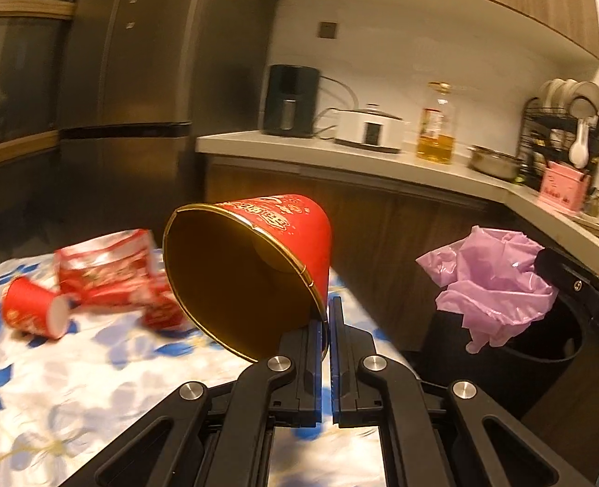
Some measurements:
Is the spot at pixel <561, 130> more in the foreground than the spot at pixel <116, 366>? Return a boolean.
false

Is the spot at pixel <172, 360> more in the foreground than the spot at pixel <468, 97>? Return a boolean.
true

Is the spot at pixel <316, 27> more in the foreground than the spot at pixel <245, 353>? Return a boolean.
false

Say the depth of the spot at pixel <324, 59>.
around 1153 millimeters

